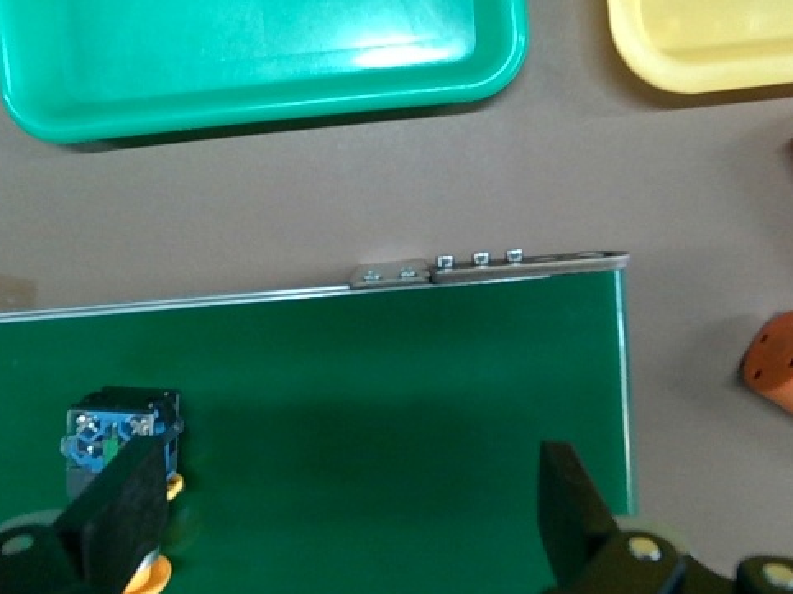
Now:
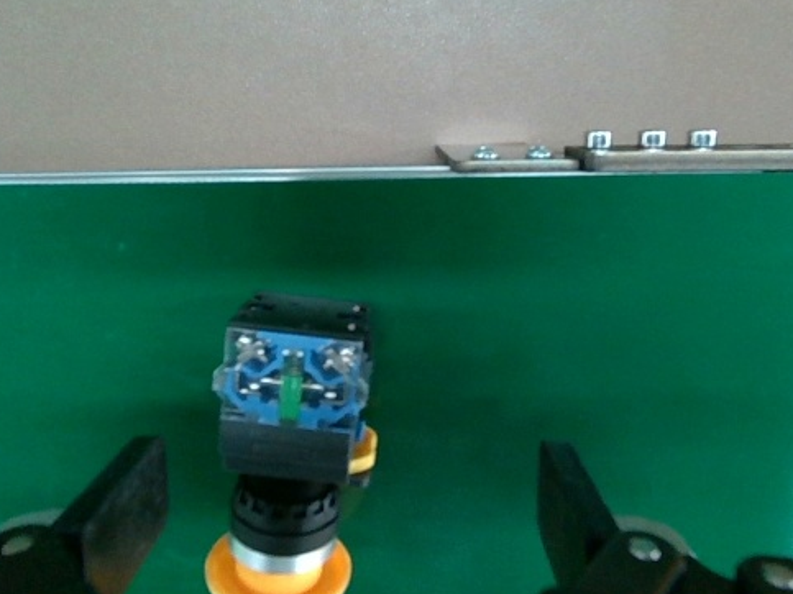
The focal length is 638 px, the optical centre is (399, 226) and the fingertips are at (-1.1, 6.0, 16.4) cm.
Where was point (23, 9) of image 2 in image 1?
[70, 193]
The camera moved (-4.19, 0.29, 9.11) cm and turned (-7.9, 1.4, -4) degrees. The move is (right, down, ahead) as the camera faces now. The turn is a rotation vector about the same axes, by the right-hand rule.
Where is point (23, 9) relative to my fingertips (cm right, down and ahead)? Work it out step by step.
In image 1: (70, 193)
Lens distortion: small
Corrected for the turn = (70, 193) rotated by (7.9, -1.4, 4) degrees = (50, 78)
Parallax in y = 78 − 9 = 69 px
Pixels from centre = 78 − 226 = -148 px
Depth = (focal length × move down − pixels from centre × move ahead) ÷ parallax = (638 × 0.29 − (-148) × 9.11) ÷ 69 = (185.02 − (-1348.28)) ÷ 69 = 1533.3 ÷ 69 = 22.2 cm
Right of the camera ≈ -13.2 cm
Down from the camera ≈ -7.7 cm
Offset = (right, down, depth) − fingertips = (-13.2, -7.7, 22.2) − (-1.1, 6.0, 16.4) = (-12.1, -13.7, 5.8) cm
Between the fingers? no
